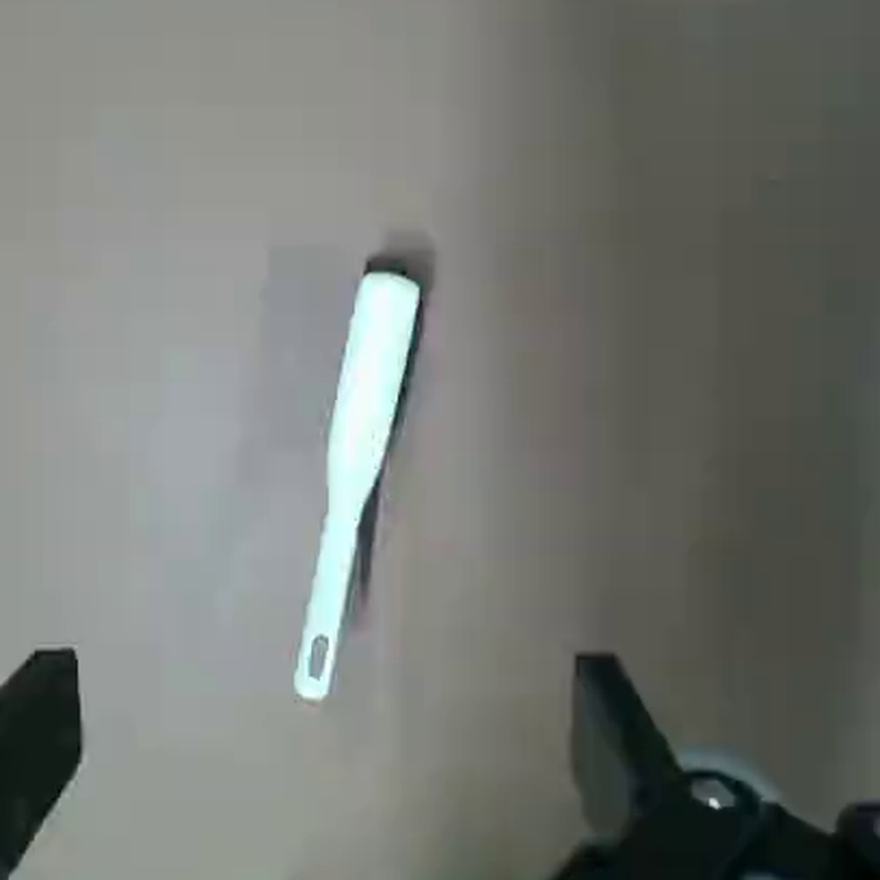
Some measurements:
Prompt: The brush is how far from the camera?
Response: 0.562 meters

Prompt: Follow the gripper's pointing line: does it get within 0.02 meters of the brush? True or false?
Response: false

